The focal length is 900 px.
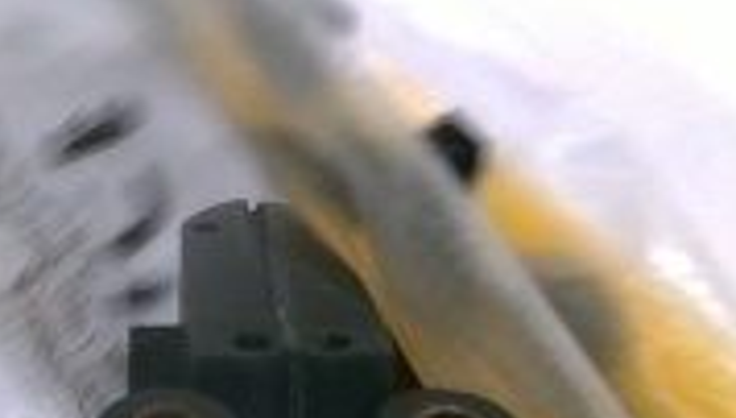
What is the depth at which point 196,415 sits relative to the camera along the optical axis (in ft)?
0.227

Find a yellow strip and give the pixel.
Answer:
(638, 349)

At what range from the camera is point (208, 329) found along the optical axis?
81mm

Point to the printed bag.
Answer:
(43, 163)

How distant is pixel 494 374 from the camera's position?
3.93 inches

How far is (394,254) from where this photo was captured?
0.351 ft

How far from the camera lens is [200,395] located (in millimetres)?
77

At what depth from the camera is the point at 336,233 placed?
0.374ft
